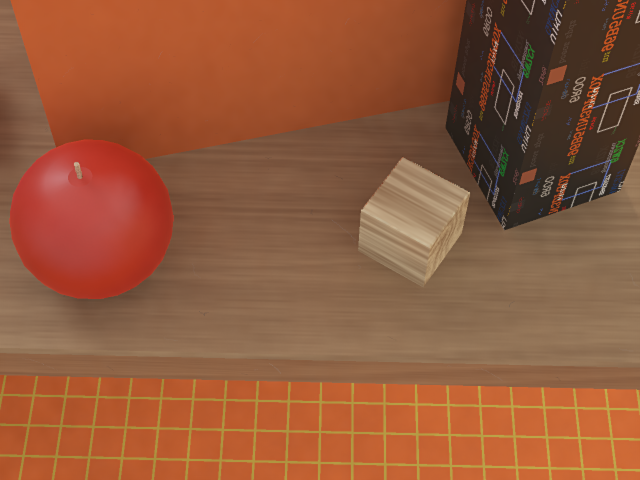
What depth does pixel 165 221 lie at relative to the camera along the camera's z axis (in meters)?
0.561

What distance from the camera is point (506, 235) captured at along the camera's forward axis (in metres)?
0.614

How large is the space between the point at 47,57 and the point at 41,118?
0.105 metres

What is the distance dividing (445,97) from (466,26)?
8.8 cm

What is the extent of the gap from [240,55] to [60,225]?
0.130 meters

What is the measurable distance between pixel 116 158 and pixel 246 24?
9.3 centimetres

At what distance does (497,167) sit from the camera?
595 mm

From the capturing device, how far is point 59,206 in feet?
1.756

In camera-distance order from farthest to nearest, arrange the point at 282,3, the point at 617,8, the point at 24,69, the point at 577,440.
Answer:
the point at 577,440
the point at 24,69
the point at 282,3
the point at 617,8

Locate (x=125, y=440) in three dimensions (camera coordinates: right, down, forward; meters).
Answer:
(-0.236, 0.243, 1.384)

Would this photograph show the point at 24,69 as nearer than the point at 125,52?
No

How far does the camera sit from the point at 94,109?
1.946 feet

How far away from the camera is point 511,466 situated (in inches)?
53.96

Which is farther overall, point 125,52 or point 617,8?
point 125,52

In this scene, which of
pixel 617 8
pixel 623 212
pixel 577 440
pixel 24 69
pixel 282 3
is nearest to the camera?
pixel 617 8

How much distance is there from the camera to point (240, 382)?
4.679 ft

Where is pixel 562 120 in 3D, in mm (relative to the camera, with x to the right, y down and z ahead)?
(116, -57, 543)

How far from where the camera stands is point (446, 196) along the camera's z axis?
0.578 metres

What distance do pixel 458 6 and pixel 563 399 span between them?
0.912 meters

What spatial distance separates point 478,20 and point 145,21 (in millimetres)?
162

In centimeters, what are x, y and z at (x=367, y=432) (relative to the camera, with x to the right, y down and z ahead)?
(5.8, 23.5, 139.2)

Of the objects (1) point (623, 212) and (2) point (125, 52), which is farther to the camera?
(1) point (623, 212)

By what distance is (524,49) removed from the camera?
51.9 cm
